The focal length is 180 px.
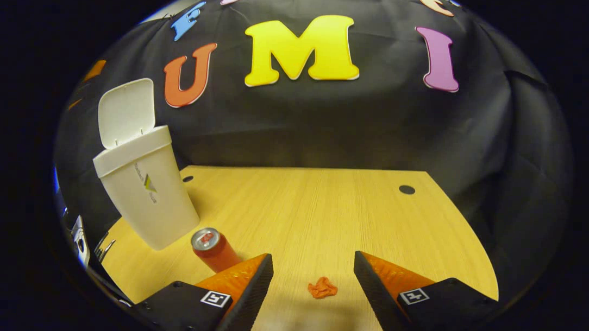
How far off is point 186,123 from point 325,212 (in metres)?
0.64

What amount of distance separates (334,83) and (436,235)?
0.54 meters

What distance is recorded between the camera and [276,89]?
1.611ft

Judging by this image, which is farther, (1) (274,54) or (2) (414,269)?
(1) (274,54)

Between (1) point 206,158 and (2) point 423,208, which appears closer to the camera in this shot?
(2) point 423,208

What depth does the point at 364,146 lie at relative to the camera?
1.803 feet

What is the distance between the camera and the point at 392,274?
8.2 centimetres

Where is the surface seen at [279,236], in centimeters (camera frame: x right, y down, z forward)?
(-3.6, 17.4, 34.9)

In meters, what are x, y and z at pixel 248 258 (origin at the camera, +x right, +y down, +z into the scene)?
(-0.097, 0.206, 0.293)

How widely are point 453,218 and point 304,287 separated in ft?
1.45

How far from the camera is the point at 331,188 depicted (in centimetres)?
52.0

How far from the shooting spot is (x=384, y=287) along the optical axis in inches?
2.73

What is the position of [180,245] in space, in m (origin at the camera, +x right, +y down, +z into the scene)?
(-0.302, 0.219, 0.326)

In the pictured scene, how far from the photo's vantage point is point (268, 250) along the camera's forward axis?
12.28 inches

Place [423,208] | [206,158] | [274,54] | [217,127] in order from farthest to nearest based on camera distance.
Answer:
[206,158]
[217,127]
[274,54]
[423,208]

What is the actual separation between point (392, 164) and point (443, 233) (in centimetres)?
35.1

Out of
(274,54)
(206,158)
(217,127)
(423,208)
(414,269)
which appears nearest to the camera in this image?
(414,269)

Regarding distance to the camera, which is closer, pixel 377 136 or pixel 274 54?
pixel 274 54

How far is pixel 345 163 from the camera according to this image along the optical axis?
60.7 centimetres

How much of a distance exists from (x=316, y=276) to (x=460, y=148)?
0.70 meters

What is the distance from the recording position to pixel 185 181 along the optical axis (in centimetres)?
62.7

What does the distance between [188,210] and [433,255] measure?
0.58 metres

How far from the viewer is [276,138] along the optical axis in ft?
1.94
